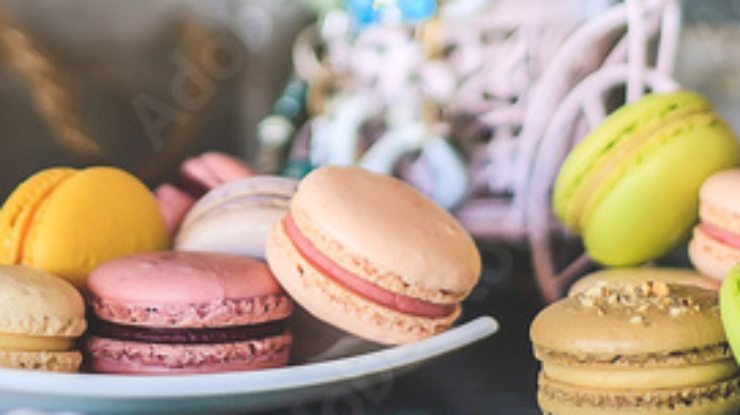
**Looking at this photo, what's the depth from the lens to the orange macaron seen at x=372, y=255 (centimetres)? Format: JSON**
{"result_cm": 49.4}

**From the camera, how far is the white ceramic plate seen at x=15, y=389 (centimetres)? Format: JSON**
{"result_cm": 46.2}

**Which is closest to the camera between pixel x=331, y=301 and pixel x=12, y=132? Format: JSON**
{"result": "pixel x=331, y=301"}

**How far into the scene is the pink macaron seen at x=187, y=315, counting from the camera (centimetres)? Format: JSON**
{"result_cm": 49.1}

